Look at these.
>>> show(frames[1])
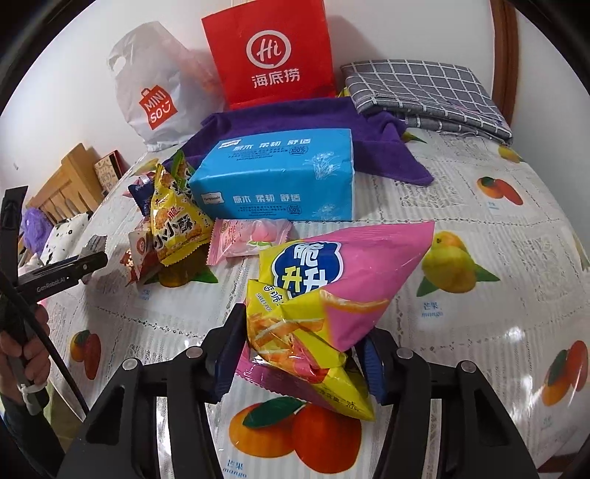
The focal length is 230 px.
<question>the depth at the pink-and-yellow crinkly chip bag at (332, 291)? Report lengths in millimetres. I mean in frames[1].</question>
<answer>79 millimetres.</answer>
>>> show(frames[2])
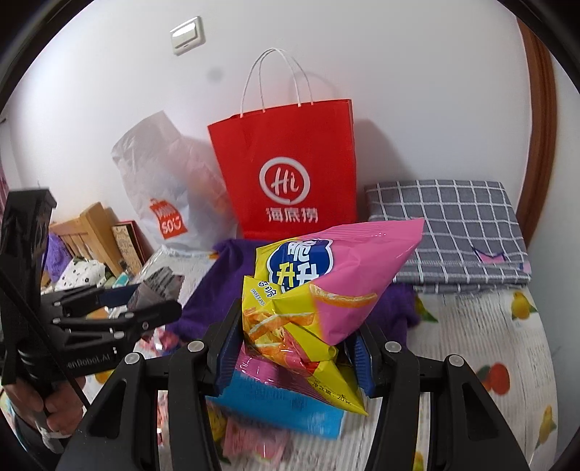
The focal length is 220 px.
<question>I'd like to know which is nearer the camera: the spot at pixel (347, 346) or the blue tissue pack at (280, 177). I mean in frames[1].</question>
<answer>The spot at pixel (347, 346).</answer>
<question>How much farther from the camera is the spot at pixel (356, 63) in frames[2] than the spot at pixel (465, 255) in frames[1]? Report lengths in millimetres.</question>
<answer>139 millimetres.</answer>
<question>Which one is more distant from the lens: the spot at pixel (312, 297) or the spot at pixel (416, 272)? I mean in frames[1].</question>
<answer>The spot at pixel (416, 272).</answer>
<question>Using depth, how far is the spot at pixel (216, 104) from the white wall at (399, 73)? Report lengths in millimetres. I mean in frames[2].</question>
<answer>386 millimetres.</answer>
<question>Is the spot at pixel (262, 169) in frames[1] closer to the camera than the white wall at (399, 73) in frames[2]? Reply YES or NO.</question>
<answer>YES.</answer>
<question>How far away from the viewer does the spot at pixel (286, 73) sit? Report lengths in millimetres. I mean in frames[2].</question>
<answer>339 millimetres.</answer>
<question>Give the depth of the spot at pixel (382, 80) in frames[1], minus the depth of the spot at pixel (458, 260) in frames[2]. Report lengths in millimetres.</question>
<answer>52 millimetres.</answer>
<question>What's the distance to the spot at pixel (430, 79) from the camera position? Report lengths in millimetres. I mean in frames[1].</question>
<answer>327 millimetres.</answer>
